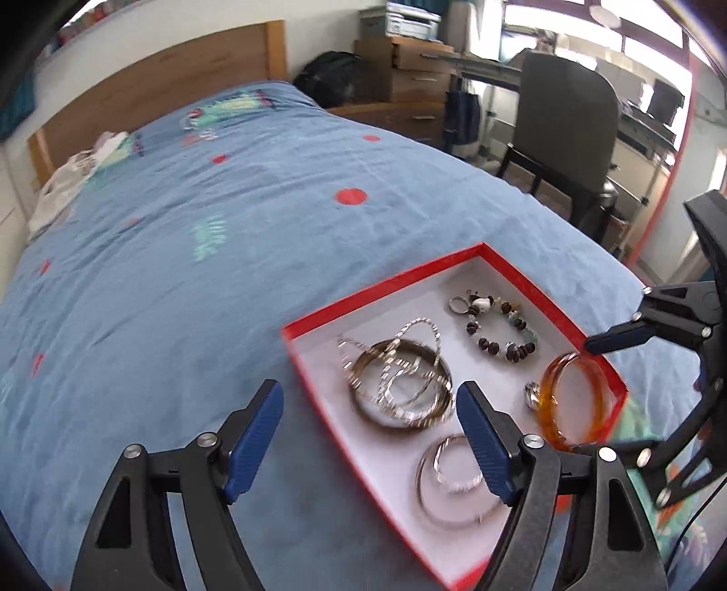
camera range to the spot at pixel x=597, y=367:
16.7 cm
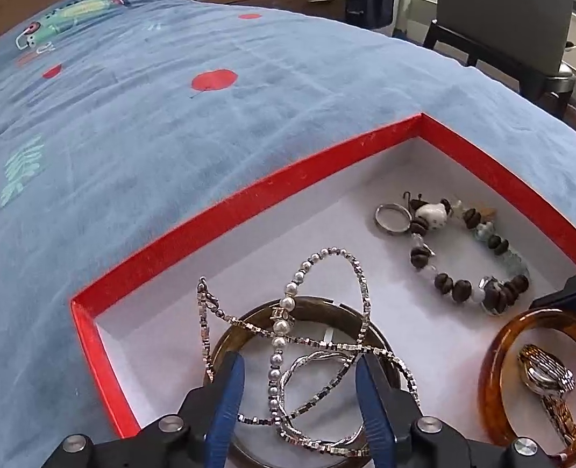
camera range to the spot at pixel x=34, y=339:
12.4 cm
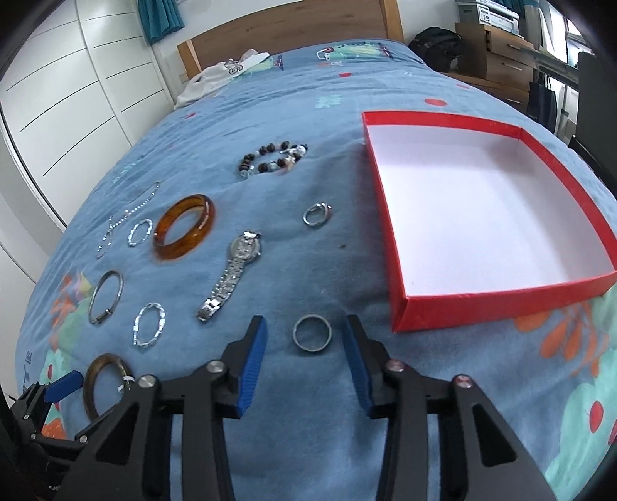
camera range to the spot at pixel x=273, y=112:
37.5 cm
